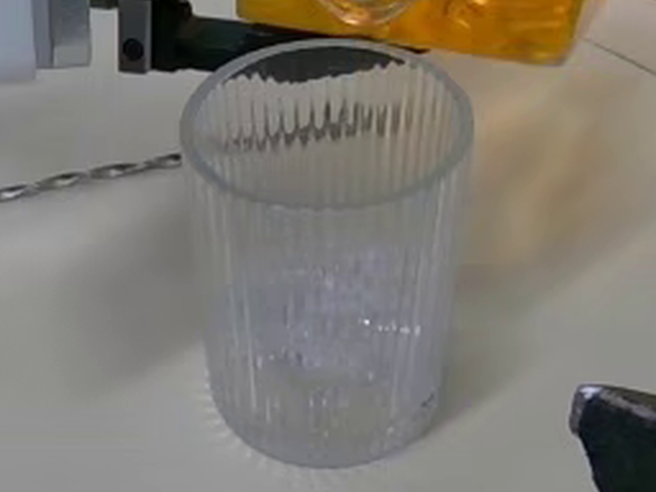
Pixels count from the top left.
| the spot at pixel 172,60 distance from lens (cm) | 29 |
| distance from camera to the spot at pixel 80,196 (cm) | 36 |
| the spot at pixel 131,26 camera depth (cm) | 28 |
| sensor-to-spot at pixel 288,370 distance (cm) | 26 |
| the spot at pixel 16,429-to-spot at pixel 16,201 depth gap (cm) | 8 |
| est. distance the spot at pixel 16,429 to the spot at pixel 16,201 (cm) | 11 |
